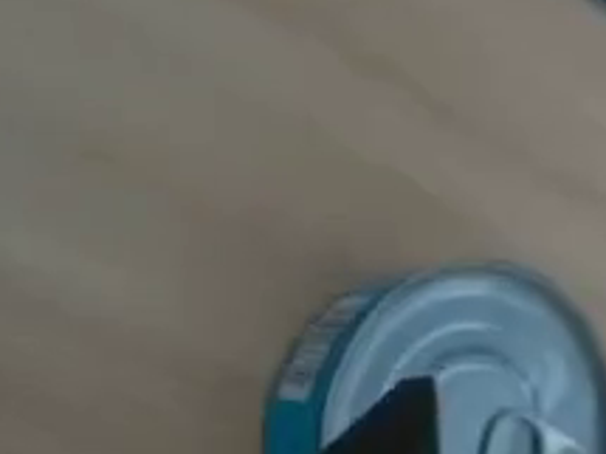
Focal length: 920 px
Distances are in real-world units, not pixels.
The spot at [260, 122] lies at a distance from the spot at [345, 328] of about 0.059 metres.
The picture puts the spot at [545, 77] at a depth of 0.275 metres.
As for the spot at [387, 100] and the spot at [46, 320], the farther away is the spot at [387, 100].
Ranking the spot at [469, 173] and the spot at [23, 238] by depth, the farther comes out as the spot at [469, 173].
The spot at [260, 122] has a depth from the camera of 0.233 metres.
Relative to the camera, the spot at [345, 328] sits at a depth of 0.206 metres.
